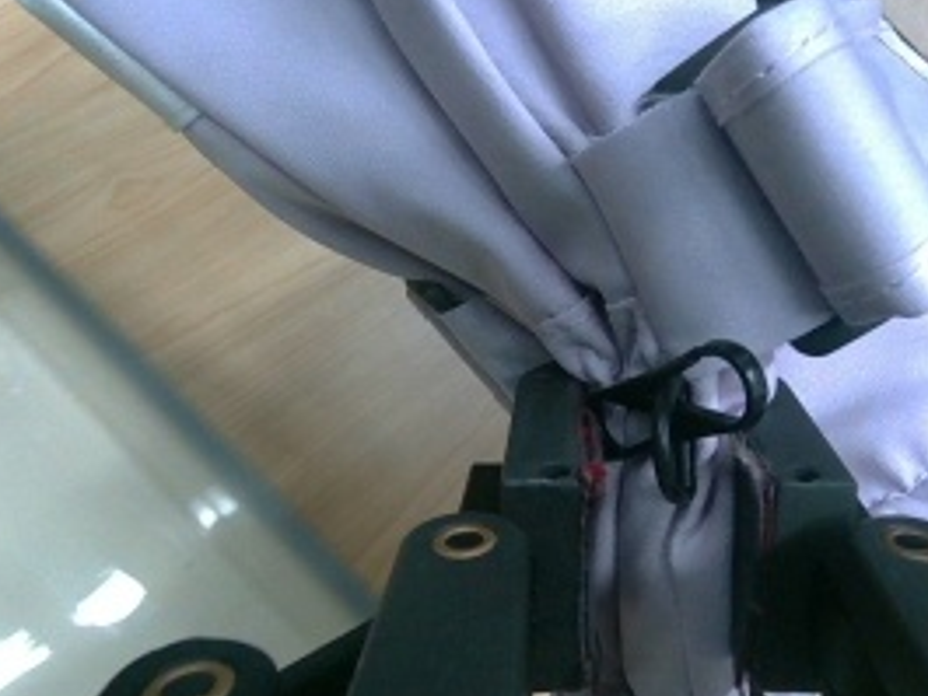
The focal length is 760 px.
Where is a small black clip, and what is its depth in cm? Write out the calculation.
Position in the image: (653, 393)
Opposite edges: (609, 461), (766, 391)
Span in the image = √((766 - 609)² + (461 - 391)²) = 172 px
Actual span ≈ 2.1 cm
Depth = focal length × actual span / span in the image = 760 × 2.1 / 172 = 9.3 cm
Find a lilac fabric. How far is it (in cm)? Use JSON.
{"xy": [789, 197], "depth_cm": 8.0}
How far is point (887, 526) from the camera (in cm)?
7.5
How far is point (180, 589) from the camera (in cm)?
22.6
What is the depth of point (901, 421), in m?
0.10
